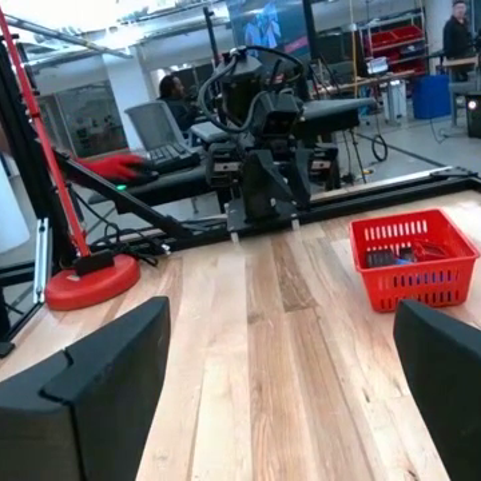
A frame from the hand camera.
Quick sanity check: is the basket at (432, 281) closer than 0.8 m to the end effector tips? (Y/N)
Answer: Y
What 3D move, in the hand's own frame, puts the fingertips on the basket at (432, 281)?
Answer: 0.170 m right, then 0.125 m down, then 0.283 m forward
